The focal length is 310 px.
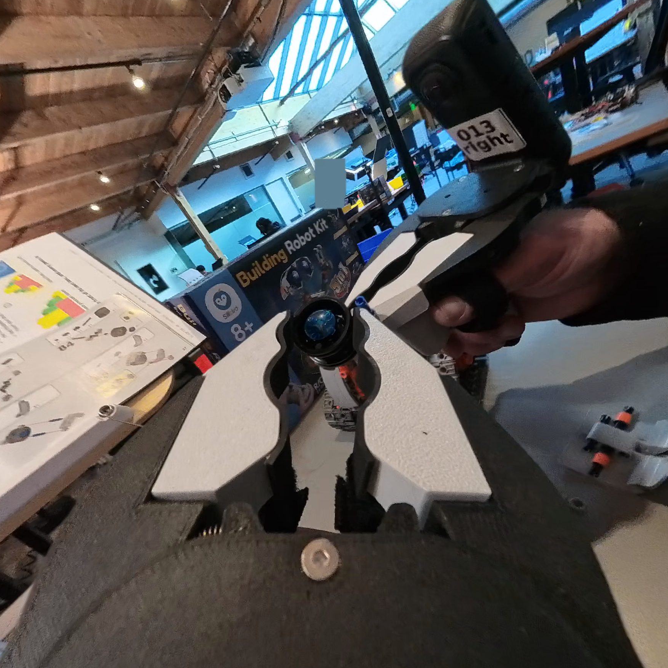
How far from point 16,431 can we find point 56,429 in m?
0.029

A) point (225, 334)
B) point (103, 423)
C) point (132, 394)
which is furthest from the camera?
point (225, 334)

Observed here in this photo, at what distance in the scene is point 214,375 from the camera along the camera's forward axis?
0.092 metres

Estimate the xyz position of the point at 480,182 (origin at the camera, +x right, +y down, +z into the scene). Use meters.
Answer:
(0.089, -0.092, 0.197)

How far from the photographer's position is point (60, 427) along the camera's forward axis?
0.810 ft

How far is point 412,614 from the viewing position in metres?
0.042

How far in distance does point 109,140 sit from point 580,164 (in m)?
5.983

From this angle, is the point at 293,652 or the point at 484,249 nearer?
the point at 293,652

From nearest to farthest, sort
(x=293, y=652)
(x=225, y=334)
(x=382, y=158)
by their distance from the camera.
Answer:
(x=293, y=652), (x=225, y=334), (x=382, y=158)

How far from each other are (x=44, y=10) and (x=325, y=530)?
4509mm

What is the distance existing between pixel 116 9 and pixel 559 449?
4.817 metres

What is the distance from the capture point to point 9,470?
22.0 cm

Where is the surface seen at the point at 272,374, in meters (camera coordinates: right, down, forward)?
(-0.020, 0.013, 0.096)

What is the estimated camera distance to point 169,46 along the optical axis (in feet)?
11.206

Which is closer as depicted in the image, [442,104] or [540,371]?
[442,104]

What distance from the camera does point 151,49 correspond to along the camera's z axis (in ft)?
10.864

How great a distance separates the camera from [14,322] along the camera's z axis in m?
0.310

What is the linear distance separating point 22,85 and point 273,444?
16.637 feet

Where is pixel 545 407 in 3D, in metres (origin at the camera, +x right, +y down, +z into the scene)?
(0.177, 0.064, 0.264)

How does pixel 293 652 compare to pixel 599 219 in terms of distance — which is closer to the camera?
pixel 293 652

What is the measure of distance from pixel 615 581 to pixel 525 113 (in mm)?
246

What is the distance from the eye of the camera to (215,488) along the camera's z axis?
6.1 centimetres

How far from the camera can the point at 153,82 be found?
4103 millimetres
